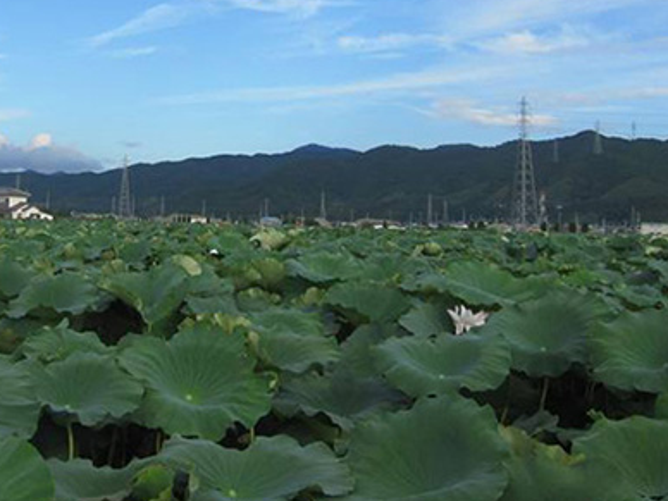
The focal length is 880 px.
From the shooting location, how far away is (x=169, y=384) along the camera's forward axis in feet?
5.38

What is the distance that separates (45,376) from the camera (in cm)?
149

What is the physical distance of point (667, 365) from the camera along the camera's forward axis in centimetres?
181

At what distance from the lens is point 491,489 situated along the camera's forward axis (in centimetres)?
111

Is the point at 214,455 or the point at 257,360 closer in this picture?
the point at 214,455

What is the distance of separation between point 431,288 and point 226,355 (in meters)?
1.12

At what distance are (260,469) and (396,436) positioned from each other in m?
0.20

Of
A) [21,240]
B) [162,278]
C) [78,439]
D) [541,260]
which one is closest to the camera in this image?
[78,439]

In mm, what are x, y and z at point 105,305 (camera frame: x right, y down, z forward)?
(-680, 167, 2576)

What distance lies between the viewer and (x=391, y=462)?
1.28 metres

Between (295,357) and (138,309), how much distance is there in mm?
718

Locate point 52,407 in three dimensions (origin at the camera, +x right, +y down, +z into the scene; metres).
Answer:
(-0.47, 0.26, 1.43)

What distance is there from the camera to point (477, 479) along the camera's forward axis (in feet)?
3.80

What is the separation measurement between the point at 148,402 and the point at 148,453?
193 mm

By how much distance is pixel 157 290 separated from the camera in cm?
249

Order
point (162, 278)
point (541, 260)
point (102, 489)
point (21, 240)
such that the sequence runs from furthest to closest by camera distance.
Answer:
point (21, 240) → point (541, 260) → point (162, 278) → point (102, 489)

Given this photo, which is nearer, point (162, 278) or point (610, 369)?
point (610, 369)

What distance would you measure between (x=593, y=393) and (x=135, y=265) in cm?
265

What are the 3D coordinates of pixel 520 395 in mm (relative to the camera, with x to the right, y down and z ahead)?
(397, 313, 2014)

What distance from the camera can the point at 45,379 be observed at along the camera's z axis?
1.49 m

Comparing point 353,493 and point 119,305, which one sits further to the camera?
point 119,305

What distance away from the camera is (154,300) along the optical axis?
2441mm

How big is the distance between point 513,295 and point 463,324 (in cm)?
20
